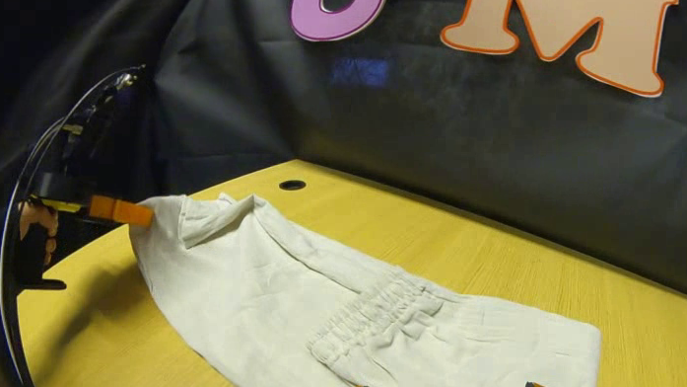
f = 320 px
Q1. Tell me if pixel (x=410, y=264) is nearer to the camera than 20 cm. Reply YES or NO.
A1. NO

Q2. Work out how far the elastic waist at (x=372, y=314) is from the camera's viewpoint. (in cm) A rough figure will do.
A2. It's about 25 cm away.

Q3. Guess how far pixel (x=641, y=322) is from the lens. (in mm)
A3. 259 mm or so.

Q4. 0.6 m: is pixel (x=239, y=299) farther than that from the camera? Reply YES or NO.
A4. NO

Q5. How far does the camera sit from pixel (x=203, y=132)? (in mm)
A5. It's about 967 mm away.

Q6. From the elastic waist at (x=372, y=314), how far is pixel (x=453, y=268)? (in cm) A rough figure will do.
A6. Just about 21 cm.

